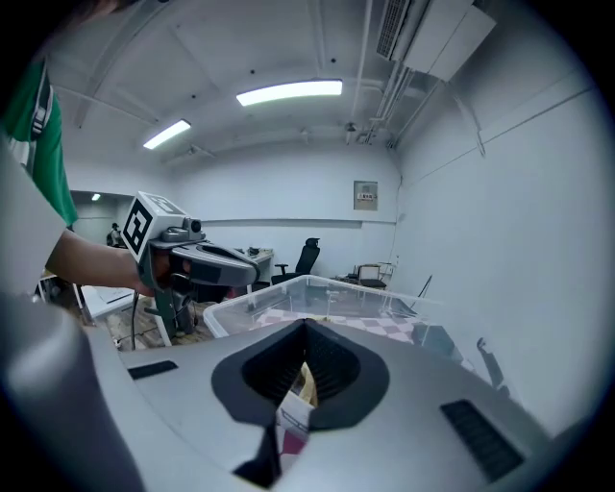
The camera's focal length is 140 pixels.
When the spot at pixel (432, 219) and the basket at (317, 289) are compared by distance to the camera, the closer is the basket at (317, 289).
From where the picture was taken, the spot at pixel (265, 317) is about 1.4 ft away.
The spot at pixel (320, 234) lies at roughly 9.1 ft from the camera.
The real-world distance between the basket at (317, 289) and the spot at pixel (223, 148) is approximately 11.9 ft.
From the viewpoint of this photo, the spot at pixel (353, 237) is 8.8 ft away.
The spot at pixel (223, 148) sits 8.4 ft from the camera.
The real-world distance between the spot at pixel (292, 263) and the spot at pixel (265, 317) is approximately 8.3 ft.
The estimated depth of the spot at pixel (383, 186) from the camera is 7.9 ft.
